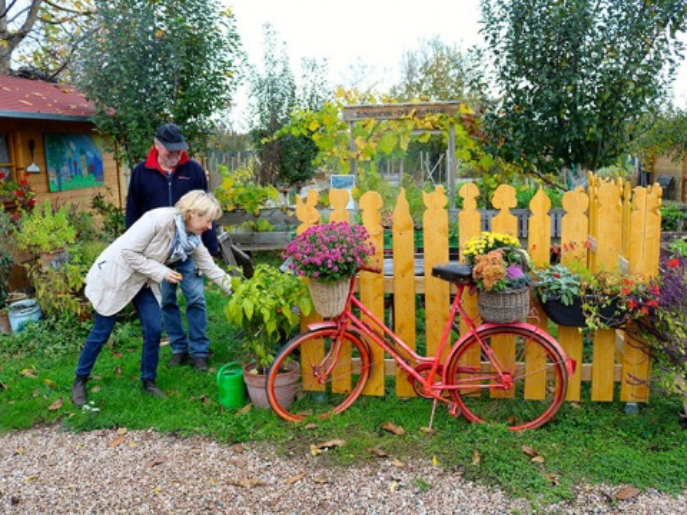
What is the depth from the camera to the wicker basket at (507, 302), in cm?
371.5
